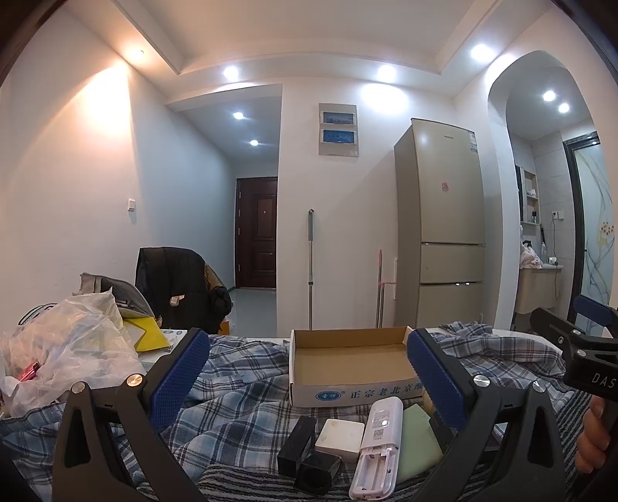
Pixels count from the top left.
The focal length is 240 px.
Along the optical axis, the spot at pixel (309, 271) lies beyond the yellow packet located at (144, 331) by 5 feet.
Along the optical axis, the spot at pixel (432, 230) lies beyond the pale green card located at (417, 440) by 4 feet.
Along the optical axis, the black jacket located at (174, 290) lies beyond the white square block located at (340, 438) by 4 feet.
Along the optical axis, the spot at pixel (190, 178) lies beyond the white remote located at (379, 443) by 8 feet.
